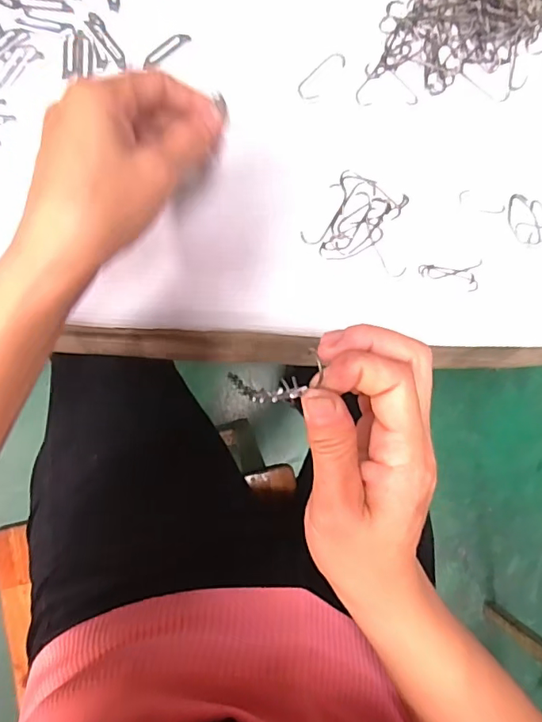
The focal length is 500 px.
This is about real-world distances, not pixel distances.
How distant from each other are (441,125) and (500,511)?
1043 mm

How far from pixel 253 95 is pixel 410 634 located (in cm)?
34.1

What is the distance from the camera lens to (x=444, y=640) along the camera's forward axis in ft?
0.763

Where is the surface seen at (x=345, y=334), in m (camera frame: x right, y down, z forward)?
(0.033, -0.012, 0.224)

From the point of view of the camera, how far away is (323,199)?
0.354m

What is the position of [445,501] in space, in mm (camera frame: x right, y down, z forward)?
(395, 318, 1139)

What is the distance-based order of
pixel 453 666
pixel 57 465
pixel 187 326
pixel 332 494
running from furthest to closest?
1. pixel 57 465
2. pixel 187 326
3. pixel 453 666
4. pixel 332 494

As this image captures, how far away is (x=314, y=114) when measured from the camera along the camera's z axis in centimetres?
35.8

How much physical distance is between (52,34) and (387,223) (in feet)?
0.845

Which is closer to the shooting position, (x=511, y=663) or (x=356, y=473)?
(x=356, y=473)

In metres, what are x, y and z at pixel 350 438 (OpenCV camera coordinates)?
(0.034, 0.033, 0.215)

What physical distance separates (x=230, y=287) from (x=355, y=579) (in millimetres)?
199

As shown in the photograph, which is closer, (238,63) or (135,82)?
(135,82)

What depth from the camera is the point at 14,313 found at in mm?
208

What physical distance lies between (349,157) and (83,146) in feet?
0.667

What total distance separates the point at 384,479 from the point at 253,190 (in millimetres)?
224

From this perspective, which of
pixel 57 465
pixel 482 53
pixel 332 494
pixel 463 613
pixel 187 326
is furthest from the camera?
pixel 463 613

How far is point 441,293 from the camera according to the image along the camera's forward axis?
1.187 feet

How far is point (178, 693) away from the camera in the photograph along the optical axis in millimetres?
267

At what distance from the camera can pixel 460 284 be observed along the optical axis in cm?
36.1

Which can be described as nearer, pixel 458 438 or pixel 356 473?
pixel 356 473

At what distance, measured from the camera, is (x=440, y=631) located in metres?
0.233

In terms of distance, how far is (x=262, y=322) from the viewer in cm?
34.3
